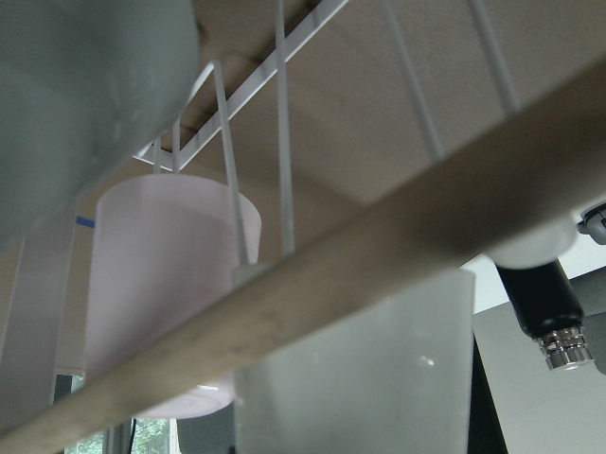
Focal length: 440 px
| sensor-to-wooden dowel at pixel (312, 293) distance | 68 mm |
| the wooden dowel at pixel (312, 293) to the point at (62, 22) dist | 64 mm |
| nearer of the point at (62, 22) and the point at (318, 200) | the point at (62, 22) |
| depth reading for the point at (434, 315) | 100 mm |
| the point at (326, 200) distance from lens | 357 mm |
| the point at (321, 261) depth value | 66 mm |
